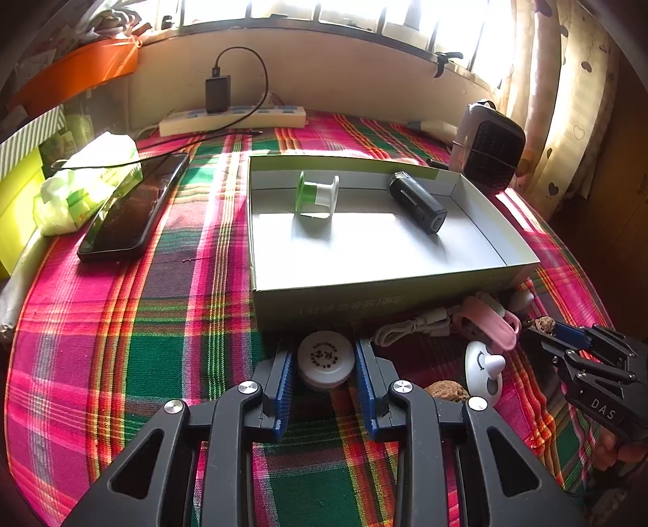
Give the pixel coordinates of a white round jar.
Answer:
(326, 359)

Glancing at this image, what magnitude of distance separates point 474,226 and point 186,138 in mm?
415

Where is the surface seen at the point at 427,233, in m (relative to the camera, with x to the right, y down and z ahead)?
(0.093, -0.038, 0.208)

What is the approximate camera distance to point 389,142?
38.3 centimetres

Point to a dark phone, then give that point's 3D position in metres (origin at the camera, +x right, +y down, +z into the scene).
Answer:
(134, 207), at (-0.173, -0.063, 0.174)

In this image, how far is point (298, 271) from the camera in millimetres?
158

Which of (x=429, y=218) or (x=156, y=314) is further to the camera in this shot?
(x=429, y=218)

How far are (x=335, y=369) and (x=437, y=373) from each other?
0.219 ft

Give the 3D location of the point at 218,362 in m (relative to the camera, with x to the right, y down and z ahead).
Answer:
(-0.054, 0.044, 0.115)

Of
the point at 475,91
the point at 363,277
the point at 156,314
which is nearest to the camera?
the point at 156,314

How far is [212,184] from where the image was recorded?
8.43 inches

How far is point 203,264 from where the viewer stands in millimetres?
153

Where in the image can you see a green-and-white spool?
(317,196)

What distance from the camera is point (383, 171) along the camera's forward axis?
22.9cm

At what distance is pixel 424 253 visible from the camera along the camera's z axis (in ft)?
0.63

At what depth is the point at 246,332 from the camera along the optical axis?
5.04 inches

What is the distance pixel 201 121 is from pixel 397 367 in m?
0.42

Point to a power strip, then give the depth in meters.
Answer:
[231,116], 0.319 meters

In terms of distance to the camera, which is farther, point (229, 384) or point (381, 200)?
point (381, 200)

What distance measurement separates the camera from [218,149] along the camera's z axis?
27.2 cm

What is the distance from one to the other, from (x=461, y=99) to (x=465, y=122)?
360 mm
